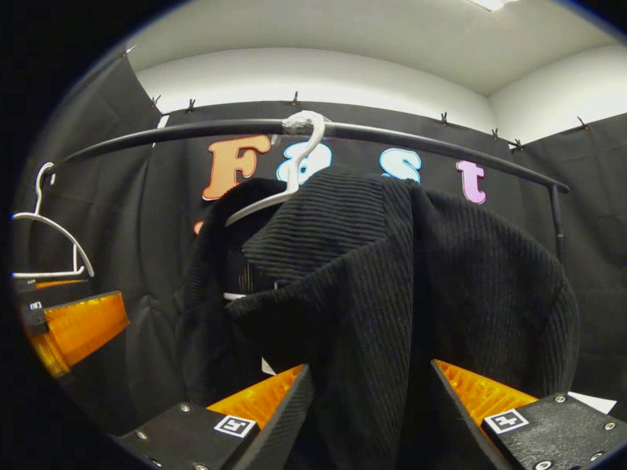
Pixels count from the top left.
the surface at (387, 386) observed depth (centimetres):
10.3
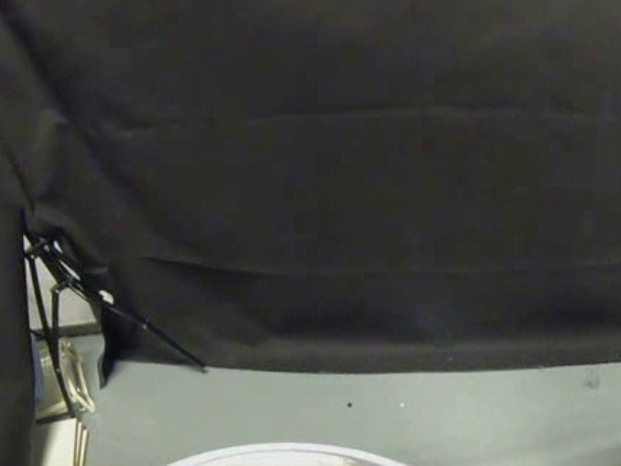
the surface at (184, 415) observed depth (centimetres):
105.2
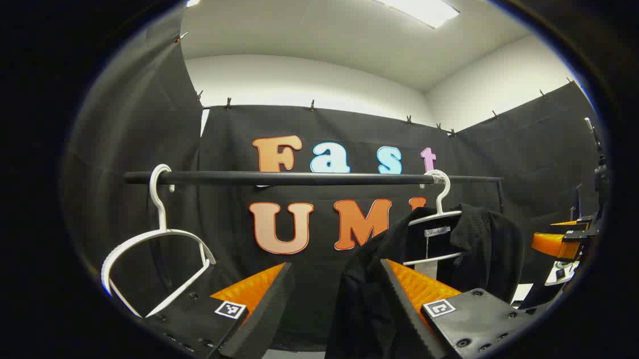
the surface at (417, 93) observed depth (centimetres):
240.3
